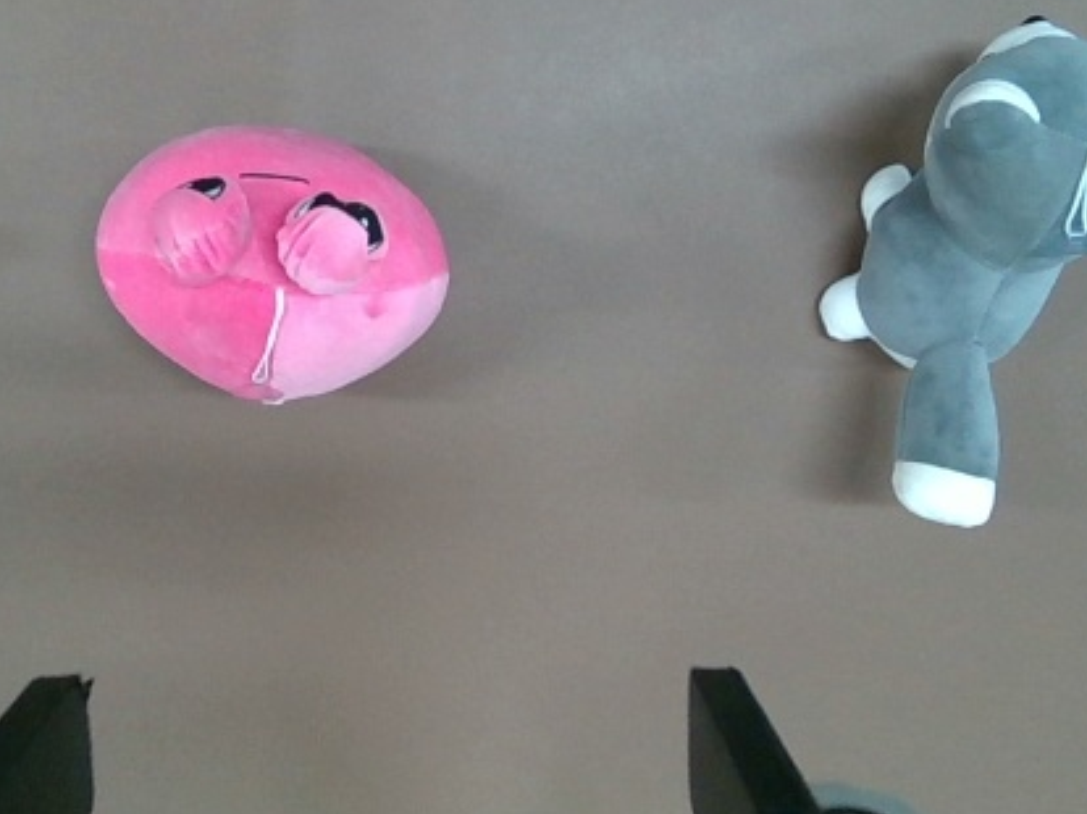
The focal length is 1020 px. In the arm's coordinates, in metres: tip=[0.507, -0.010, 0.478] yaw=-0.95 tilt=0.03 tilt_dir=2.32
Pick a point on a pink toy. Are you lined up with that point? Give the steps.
Pink toy: pixel (261, 250)
Going straight down, the gripper lands at: (452, 322)
Gap right in the picture: about -0.087 m
Gap up in the picture: about 0.055 m
Picture right, in the arm's axes = (cos(yaw), sin(yaw)) = (cos(-0.95), sin(-0.95)) = (0.582, -0.813)
Picture up, in the arm's axes = (-sin(yaw), cos(yaw)) = (0.813, 0.582)
Move = gap right * picture right + gap up * picture up = -0.087 * (0.582, -0.813) + 0.055 * (0.813, 0.582) = (-0.006, 0.103) m
Target = tip + move = (0.507, -0.010) + (-0.006, 0.103) = (0.501, 0.093) m
Distance to move = sqrt((-0.006)^2 + 0.103^2) = 0.103 m
Lined up (within 0.02 m)? 0.103 >= 0.02, so no
